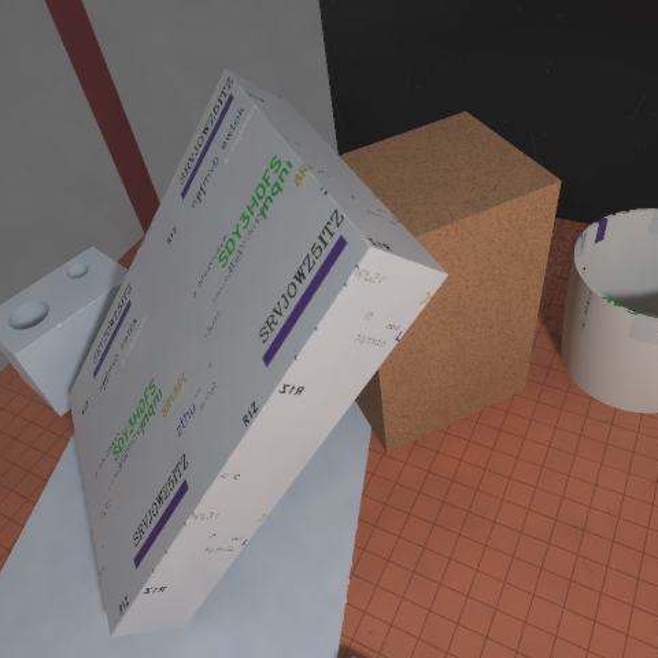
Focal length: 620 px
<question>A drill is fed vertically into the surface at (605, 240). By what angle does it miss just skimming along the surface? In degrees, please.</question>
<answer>1</answer>
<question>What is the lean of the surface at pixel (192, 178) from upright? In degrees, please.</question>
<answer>42</answer>
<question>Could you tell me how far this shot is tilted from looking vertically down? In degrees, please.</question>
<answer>44</answer>
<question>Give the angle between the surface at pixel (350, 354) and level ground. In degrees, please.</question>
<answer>90</answer>
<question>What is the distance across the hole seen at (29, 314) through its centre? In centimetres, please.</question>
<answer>3</answer>
